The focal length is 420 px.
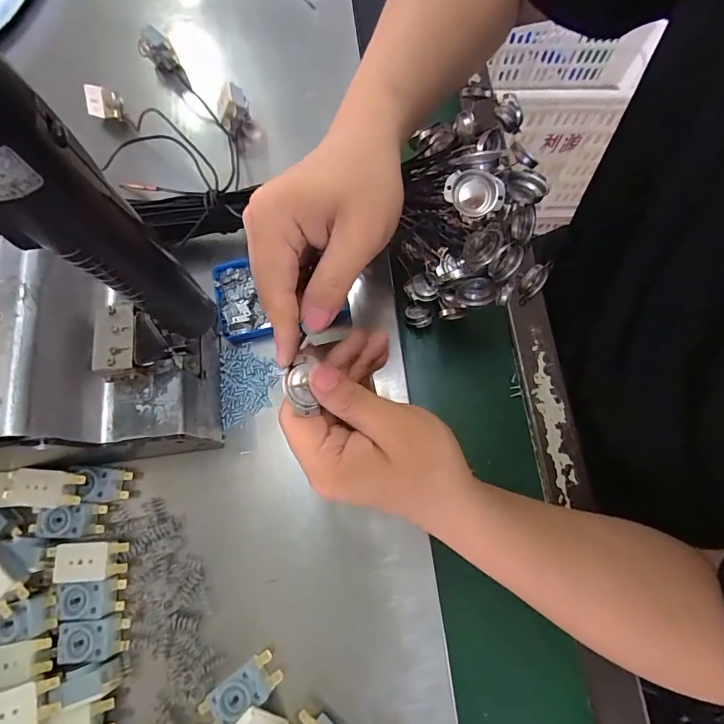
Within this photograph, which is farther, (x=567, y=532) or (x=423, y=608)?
(x=423, y=608)

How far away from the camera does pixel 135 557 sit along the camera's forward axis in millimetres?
330

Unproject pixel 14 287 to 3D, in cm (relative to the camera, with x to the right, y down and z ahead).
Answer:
(-19.5, -4.2, 23.8)

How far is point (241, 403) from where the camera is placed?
1.180ft

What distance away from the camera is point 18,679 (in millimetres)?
297

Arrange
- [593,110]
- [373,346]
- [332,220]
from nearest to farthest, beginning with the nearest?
[332,220] < [373,346] < [593,110]

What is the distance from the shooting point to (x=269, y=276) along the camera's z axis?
0.213 meters

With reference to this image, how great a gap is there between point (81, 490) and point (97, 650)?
0.114 m

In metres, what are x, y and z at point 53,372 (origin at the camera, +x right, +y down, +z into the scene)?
(-0.198, 0.007, 0.271)

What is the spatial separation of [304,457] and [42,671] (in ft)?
0.875

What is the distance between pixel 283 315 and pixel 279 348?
1.8 centimetres

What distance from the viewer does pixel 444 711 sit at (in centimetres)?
30.5

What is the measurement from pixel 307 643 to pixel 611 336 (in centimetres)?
33.6

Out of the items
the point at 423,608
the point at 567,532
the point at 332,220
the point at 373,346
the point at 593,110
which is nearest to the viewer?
the point at 332,220

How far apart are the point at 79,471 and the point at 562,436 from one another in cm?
39.5

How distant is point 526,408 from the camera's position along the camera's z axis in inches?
14.67

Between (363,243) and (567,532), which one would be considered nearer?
(363,243)

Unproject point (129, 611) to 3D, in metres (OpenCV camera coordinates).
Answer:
(-0.176, 0.189, 0.321)

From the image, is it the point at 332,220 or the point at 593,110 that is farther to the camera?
the point at 593,110

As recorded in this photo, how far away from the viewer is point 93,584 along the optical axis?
31.5cm

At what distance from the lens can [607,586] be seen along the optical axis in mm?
275

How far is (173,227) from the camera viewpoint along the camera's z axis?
363 millimetres
